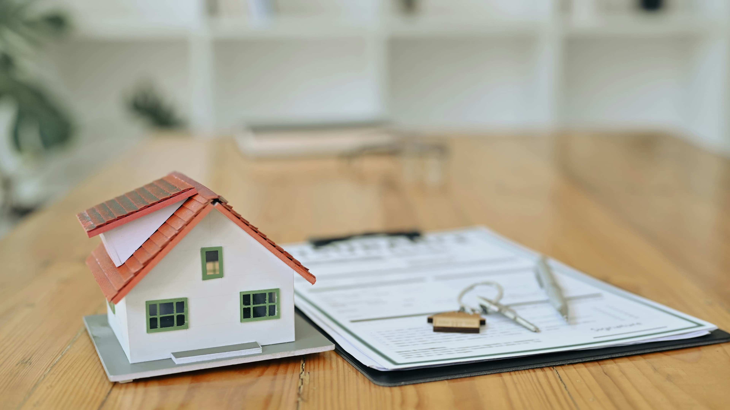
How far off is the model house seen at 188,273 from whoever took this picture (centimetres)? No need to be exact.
53 cm
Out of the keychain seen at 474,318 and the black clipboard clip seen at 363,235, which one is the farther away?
The black clipboard clip
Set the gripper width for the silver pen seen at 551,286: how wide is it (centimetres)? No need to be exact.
1 cm
